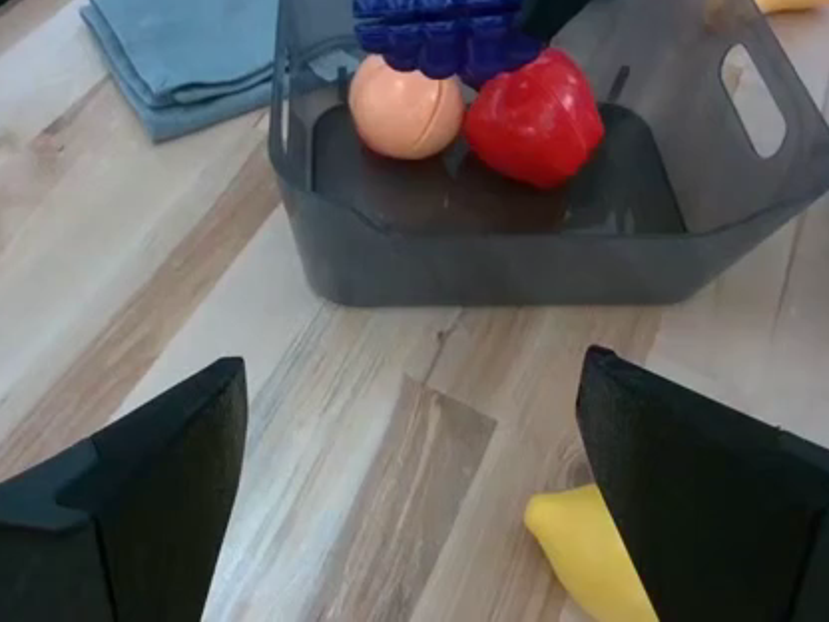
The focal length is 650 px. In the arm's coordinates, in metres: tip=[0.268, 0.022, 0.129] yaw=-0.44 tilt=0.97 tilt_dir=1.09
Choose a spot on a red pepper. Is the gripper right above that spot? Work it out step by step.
Red pepper: at (533, 116)
Going straight down, the gripper lands at: (356, 558)
Offset right in the picture ~ 0.071 m
Offset up in the picture ~ 0.164 m
Picture right, in the arm's axes = (cos(yaw), sin(yaw)) = (cos(-0.44), sin(-0.44)) = (0.905, -0.426)
Picture up, in the arm's axes = (-sin(yaw), cos(yaw)) = (0.426, 0.905)
Move = offset right * picture right + offset up * picture up = 0.071 * (0.905, -0.426) + 0.164 * (0.426, 0.905) = (0.134, 0.118) m
New position = tip + move = (0.268, 0.022) + (0.134, 0.118) = (0.402, 0.140) m
Length of the move = sqrt(0.134**2 + 0.118**2) = 0.179 m
Lined up (within 0.02 m)? 0.179 >= 0.02, so no
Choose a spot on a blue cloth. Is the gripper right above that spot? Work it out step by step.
Blue cloth: at (190, 26)
Going straight down, the gripper lands at: (356, 558)
Offset right in the picture ~ -0.093 m
Offset up in the picture ~ 0.268 m
Picture right, in the arm's axes = (cos(yaw), sin(yaw)) = (cos(-0.44), sin(-0.44)) = (0.905, -0.426)
Picture up, in the arm's axes = (-sin(yaw), cos(yaw)) = (0.426, 0.905)
Move = offset right * picture right + offset up * picture up = -0.093 * (0.905, -0.426) + 0.268 * (0.426, 0.905) = (0.030, 0.282) m
New position = tip + move = (0.268, 0.022) + (0.030, 0.282) = (0.298, 0.304) m
Length of the move = sqrt(0.030**2 + 0.282**2) = 0.284 m
Lined up (within 0.02 m)? 0.284 >= 0.02, so no
